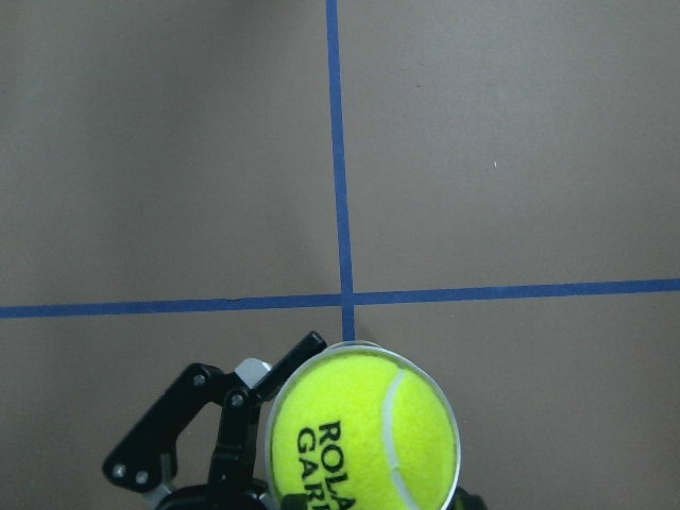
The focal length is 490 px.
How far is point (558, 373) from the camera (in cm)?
38.9
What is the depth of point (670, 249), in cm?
40.0
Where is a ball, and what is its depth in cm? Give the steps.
Location: (362, 435)
Edge pixels: (269, 427), (456, 427)
Size in pixels = 456 - 269 = 187 px
Physical size ~ 6.9 cm
Depth = focal length * physical size / size in pixels = 490 * 6.9 / 187 = 18.1 cm
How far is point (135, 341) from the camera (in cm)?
41.0
